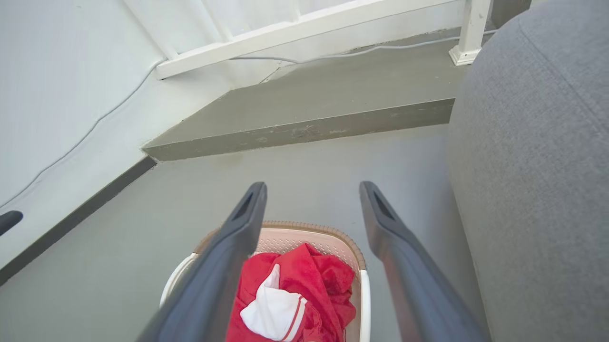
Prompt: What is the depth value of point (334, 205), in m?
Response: 0.52 metres

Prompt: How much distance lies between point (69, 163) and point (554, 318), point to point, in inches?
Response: 42 inches

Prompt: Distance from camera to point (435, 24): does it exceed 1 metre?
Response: no

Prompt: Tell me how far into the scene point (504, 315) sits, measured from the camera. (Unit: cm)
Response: 21 centimetres

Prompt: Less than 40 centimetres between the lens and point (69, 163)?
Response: no

